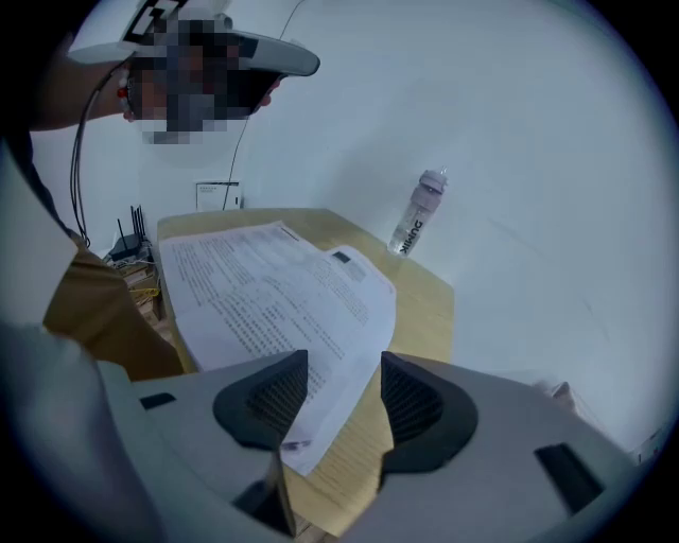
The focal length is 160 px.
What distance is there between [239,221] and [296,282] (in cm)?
26.9

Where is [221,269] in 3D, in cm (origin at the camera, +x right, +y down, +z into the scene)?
(-17.2, -0.2, 20.1)

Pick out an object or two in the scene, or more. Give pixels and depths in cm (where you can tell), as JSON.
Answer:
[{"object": "water bottle", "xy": [416, 213]}, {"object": "open book", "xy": [266, 286], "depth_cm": 20.6}]

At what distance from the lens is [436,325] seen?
298 mm

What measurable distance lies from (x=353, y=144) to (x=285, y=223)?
17.24 inches

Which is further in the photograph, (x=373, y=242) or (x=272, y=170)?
(x=272, y=170)

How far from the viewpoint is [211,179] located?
2.519 feet

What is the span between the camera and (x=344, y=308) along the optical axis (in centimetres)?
22.7

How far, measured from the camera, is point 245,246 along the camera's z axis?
0.866ft

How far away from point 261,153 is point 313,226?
2.928 ft

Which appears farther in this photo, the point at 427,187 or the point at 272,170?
the point at 272,170

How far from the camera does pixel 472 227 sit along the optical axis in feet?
1.32

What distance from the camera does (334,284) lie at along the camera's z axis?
0.830 ft

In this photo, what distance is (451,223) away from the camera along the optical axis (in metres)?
0.44

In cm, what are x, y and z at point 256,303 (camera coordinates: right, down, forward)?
(-10.2, 4.0, 18.0)

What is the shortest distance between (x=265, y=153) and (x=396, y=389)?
125.9 cm

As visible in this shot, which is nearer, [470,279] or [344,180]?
[470,279]

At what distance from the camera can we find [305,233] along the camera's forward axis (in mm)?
417
